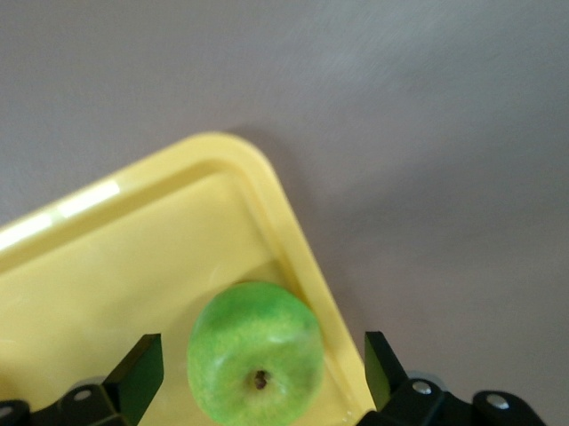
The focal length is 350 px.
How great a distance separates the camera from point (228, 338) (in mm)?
171

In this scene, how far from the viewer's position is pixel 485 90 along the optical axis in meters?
0.22

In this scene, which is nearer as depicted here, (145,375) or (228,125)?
(145,375)

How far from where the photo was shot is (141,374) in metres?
0.13

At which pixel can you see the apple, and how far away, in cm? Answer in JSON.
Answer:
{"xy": [255, 351], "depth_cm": 16.8}

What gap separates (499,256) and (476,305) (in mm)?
39

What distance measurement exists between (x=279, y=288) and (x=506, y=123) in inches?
7.13

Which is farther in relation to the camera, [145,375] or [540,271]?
[540,271]

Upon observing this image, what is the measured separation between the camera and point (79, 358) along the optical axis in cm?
23.0

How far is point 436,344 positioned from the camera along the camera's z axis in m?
0.25

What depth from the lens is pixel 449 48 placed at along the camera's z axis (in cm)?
21.0

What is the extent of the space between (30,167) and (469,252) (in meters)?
0.29

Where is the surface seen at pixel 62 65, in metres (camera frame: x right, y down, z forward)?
(-0.130, -0.087, 0.198)

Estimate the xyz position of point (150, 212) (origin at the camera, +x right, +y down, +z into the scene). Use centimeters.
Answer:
(-8.4, -0.1, 21.3)

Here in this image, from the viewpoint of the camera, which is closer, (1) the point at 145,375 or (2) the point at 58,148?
(1) the point at 145,375

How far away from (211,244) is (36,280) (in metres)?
0.11

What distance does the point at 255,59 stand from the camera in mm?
204

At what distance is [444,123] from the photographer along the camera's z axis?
0.721ft
